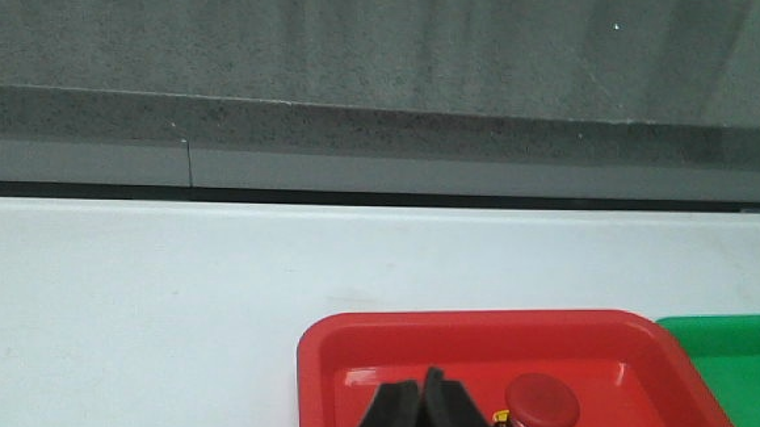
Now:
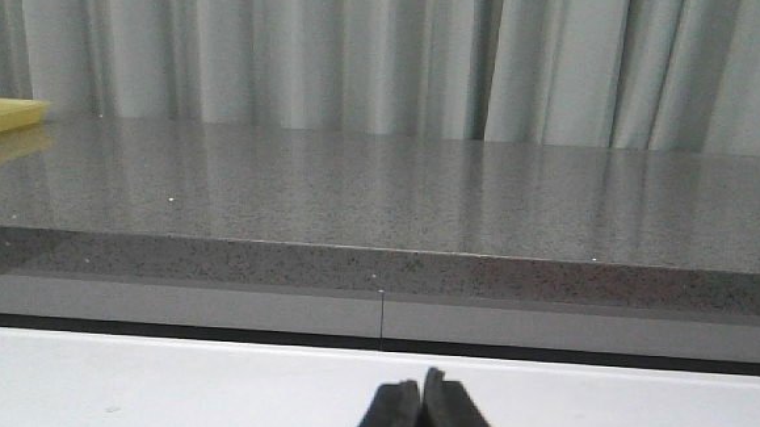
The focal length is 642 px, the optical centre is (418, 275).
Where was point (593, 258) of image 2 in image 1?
[408, 103]
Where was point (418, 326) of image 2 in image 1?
[229, 174]
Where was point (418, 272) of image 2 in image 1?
[223, 121]
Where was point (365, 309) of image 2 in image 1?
[168, 158]
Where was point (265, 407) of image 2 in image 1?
[64, 279]
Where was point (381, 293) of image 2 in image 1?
[184, 143]
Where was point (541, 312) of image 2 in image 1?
[357, 158]
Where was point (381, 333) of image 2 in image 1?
[190, 182]
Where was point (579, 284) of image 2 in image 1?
[393, 132]
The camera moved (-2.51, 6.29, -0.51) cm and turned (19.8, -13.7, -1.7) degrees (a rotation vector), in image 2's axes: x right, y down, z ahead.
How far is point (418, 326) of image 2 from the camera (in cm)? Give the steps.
Same point in image 1: (229, 174)
Lens distortion: small
With the camera's turn undone = (229, 174) rotated by (-19.8, 13.7, 1.7) degrees = (388, 396)
Parallax in y = 396 - 326 = 70 px
Pixels from centre = 396 - 275 = 121 px
Depth = (focal length * move down - pixels from centre * move ahead) / parallax = (642 * 6.29 - 121 * (-0.51)) / 70 = (4038.18 - (-61.71)) / 70 = 4099.89 / 70 = 58.6 cm
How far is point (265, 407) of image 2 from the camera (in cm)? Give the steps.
Same point in image 1: (64, 279)
Lens distortion: small
With the camera's turn undone = (64, 279) rotated by (-19.8, 13.7, 1.7) degrees = (228, 492)
Parallax in y = 492 - 407 = 85 px
Pixels from centre = 492 - 275 = 217 px
Depth = (focal length * move down - pixels from centre * move ahead) / parallax = (642 * 6.29 - 217 * (-0.51)) / 85 = (4038.18 - (-110.67)) / 85 = 4148.85 / 85 = 48.8 cm
